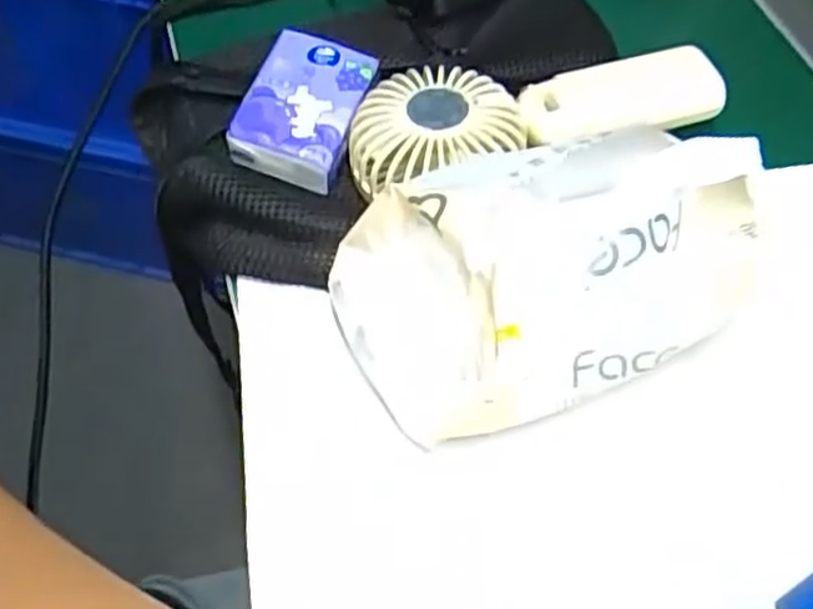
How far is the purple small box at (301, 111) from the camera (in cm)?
41.2
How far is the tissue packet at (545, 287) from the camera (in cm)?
32.7
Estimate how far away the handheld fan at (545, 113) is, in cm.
42.2
